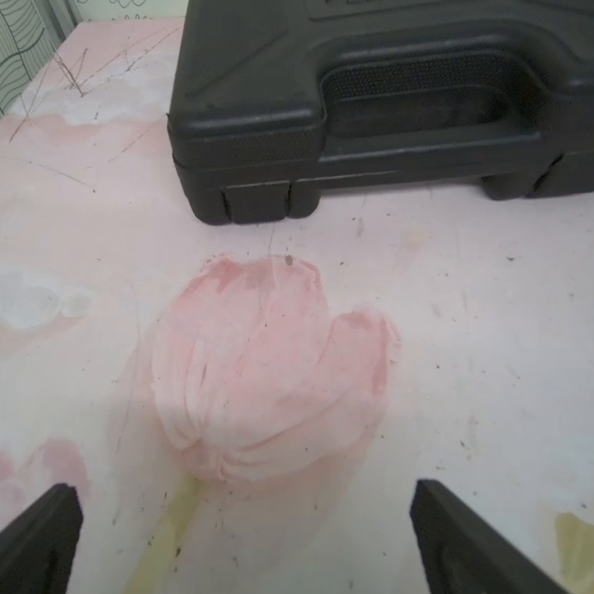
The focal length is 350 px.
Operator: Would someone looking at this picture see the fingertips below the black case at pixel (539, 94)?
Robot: yes
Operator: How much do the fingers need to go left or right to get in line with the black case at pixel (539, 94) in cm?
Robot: 12.4cm right
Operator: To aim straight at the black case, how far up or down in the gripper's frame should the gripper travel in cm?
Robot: 9.5cm up
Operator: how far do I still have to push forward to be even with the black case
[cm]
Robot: 10.7cm
